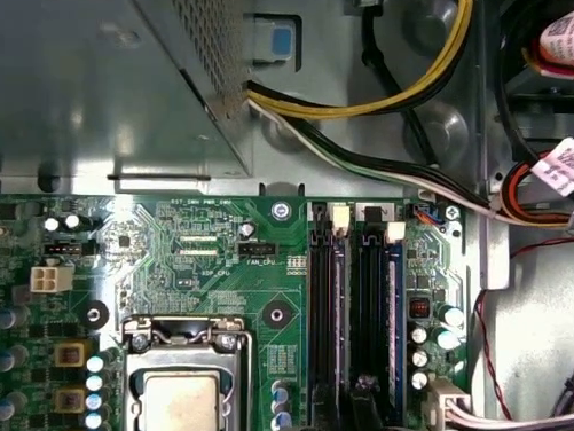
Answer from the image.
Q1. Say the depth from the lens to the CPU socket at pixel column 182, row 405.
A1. 18.1 cm

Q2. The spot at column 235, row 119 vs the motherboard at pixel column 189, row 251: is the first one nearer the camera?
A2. Yes

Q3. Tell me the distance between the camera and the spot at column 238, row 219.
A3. 19.2 cm

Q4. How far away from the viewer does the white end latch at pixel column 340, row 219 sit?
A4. 17.6 cm

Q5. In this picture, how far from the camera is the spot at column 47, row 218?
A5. 19.2 cm

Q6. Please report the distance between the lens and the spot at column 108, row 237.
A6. 19.2 cm

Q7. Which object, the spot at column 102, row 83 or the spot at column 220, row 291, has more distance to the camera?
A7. The spot at column 220, row 291

